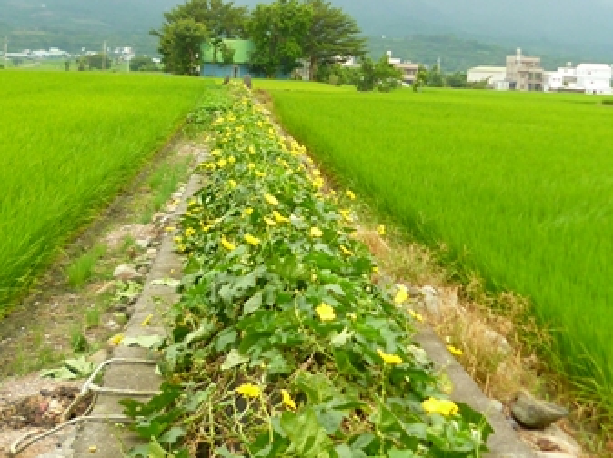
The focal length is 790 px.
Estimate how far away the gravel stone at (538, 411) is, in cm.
289.3
